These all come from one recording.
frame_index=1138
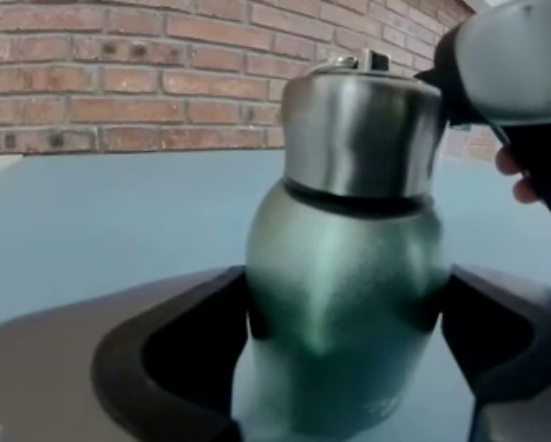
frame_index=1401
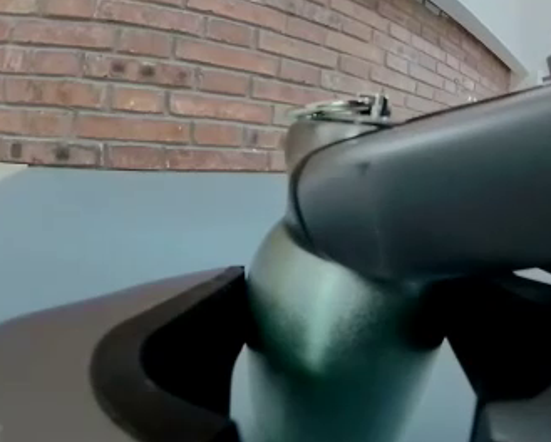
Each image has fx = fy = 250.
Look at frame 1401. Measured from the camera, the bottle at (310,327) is 3.7 in away.
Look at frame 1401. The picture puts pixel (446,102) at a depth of 31.4 in.
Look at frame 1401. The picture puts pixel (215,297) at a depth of 4.0 in.
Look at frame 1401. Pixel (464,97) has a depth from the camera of 33.0 in.
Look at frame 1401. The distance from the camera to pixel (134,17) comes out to 15.8 in.
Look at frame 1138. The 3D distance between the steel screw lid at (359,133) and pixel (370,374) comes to 3.6 in.
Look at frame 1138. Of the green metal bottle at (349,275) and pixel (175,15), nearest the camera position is the green metal bottle at (349,275).
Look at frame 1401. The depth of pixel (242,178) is 22.2 in.
